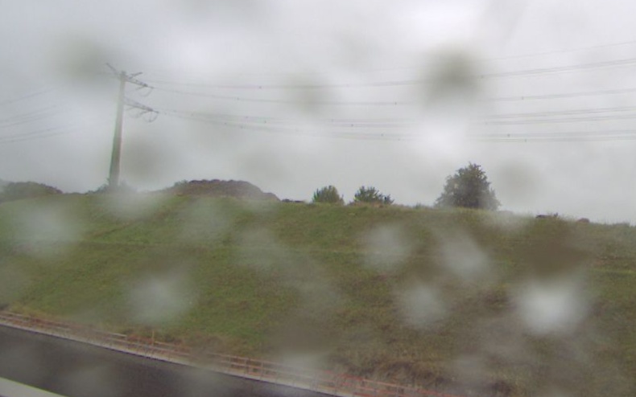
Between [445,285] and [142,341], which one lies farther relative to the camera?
[142,341]

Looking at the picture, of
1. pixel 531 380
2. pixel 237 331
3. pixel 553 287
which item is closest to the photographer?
pixel 531 380

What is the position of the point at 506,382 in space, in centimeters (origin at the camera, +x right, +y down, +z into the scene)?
(1170, 1103, 4789)

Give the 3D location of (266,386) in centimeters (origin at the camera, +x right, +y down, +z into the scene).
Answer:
(-359, 1293, 5724)

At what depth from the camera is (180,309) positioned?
78881 millimetres

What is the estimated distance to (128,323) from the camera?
80.9 metres

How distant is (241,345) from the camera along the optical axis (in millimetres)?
66030

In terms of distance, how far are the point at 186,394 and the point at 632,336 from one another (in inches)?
1368

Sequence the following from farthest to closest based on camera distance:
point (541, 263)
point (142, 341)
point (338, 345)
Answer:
point (142, 341) → point (541, 263) → point (338, 345)

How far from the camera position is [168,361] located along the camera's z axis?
67.1 m

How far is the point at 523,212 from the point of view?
249 feet

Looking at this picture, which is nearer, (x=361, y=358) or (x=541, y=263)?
(x=361, y=358)

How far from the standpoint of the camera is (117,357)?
72727 millimetres

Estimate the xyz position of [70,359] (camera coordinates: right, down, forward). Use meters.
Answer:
(-22.75, 14.75, 78.68)

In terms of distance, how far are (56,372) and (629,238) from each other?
179ft

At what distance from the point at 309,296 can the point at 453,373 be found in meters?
22.6

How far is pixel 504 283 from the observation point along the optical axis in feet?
196

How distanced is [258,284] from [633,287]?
123 feet

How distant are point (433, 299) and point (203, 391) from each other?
19.0 meters

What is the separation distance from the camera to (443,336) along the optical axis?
5607 cm

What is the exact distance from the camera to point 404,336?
58058 millimetres

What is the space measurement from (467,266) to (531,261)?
5809 mm

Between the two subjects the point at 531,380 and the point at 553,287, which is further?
the point at 553,287
